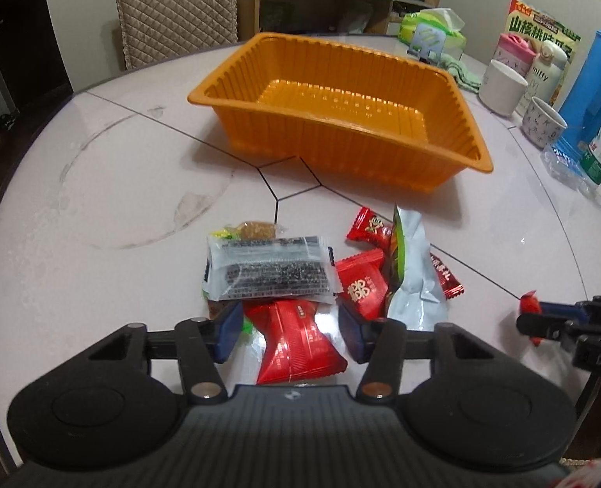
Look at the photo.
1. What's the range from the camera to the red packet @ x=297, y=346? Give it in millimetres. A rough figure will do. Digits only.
151
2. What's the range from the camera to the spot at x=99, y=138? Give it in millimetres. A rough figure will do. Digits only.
282
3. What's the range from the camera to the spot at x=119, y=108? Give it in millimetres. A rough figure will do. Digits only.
317
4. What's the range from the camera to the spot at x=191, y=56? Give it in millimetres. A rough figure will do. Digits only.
410
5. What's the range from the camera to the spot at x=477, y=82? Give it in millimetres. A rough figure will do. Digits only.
430
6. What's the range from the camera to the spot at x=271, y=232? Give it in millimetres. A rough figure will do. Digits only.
198
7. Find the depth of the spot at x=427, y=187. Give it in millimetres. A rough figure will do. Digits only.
267
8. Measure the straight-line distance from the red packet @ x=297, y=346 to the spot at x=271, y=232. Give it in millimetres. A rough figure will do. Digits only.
81
